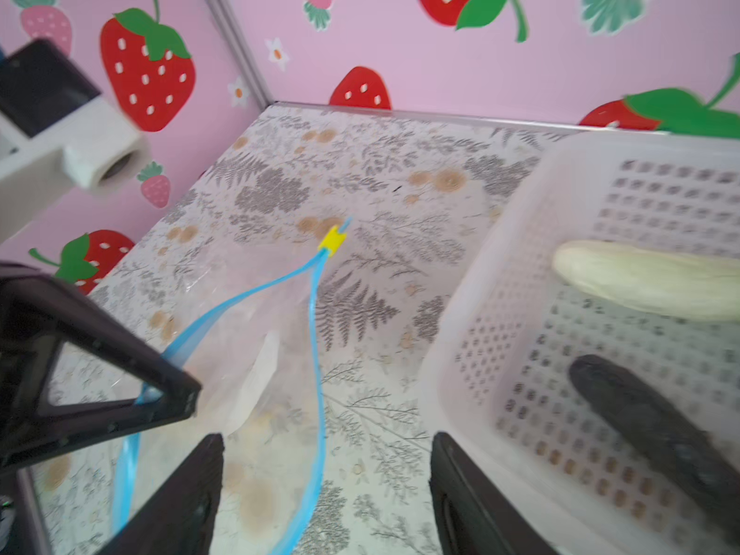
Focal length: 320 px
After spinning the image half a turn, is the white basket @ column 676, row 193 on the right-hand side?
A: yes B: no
B: no
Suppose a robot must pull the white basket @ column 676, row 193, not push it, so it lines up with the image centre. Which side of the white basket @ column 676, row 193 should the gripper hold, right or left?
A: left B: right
A: left
